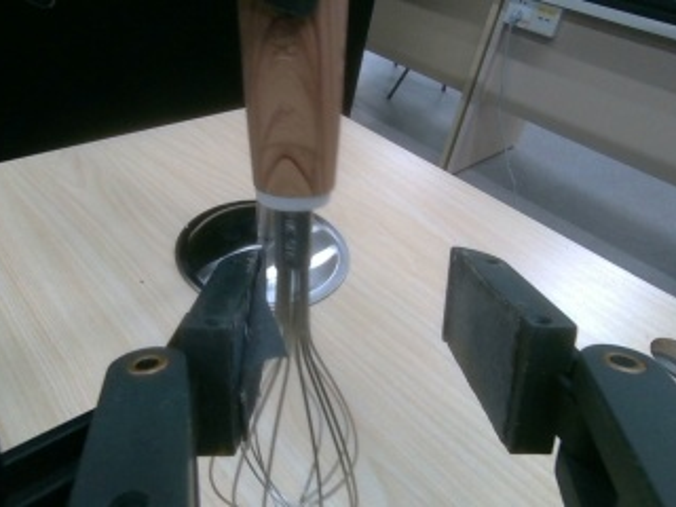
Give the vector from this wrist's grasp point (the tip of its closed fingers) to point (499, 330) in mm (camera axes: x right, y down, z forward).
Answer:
(24, 6, -35)

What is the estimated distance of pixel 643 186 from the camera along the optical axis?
2.117 metres

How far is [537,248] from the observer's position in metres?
0.469

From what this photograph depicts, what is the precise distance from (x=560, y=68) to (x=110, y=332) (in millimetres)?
1560

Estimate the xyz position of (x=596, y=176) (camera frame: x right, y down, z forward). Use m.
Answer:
(1.170, -0.349, 2.128)

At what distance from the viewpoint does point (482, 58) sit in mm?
1578

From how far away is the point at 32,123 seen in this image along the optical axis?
81.2cm

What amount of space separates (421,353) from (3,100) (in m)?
0.838

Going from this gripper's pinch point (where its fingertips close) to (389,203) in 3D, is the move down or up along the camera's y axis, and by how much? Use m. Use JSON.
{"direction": "up", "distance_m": 0.059}

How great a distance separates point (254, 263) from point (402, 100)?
2453 mm

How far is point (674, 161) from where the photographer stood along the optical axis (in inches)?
53.73

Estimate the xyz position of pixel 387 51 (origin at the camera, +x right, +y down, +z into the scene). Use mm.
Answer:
(197, -806, 1842)

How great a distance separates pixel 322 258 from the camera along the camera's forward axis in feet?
1.291

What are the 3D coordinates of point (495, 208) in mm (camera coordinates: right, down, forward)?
(173, -50, 516)

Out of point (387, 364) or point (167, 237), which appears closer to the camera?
point (387, 364)

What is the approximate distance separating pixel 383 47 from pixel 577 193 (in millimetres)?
1014

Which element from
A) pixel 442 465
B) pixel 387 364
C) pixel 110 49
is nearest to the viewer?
pixel 442 465

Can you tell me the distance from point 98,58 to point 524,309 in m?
0.965

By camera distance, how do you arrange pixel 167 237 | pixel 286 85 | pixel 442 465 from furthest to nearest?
pixel 167 237
pixel 442 465
pixel 286 85

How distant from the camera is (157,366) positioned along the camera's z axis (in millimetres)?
65

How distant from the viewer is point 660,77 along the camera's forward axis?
130.3 cm

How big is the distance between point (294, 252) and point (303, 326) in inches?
0.81

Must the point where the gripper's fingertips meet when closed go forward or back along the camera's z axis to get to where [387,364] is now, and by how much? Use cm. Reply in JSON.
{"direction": "forward", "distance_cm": 21.4}

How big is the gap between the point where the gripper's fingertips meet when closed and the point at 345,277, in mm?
276

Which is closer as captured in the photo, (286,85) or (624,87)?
(286,85)

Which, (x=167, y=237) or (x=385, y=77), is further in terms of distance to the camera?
(x=385, y=77)

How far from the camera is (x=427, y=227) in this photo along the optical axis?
466 millimetres
